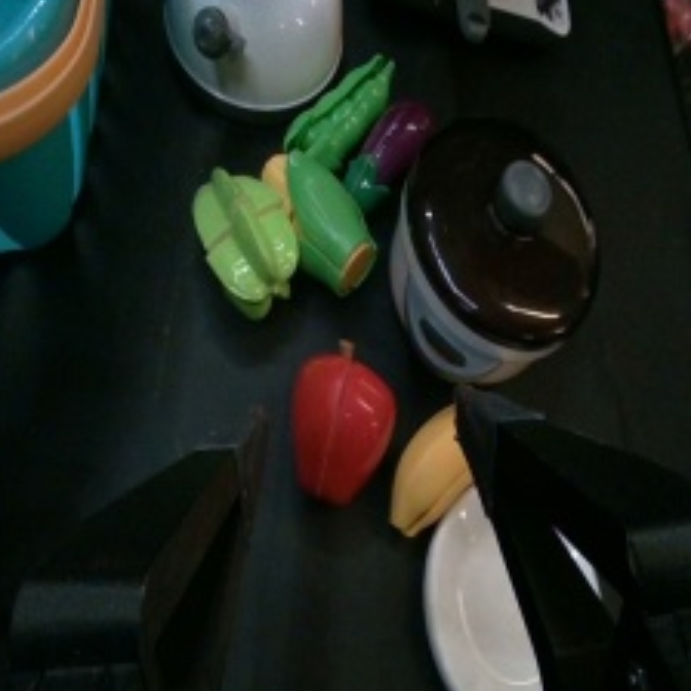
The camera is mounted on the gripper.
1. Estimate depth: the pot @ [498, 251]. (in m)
~0.232 meters
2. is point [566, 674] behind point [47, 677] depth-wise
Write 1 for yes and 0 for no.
1
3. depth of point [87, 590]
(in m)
~0.071 meters
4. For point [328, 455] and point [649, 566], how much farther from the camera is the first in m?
~0.157 meters
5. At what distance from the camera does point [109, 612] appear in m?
~0.070 meters
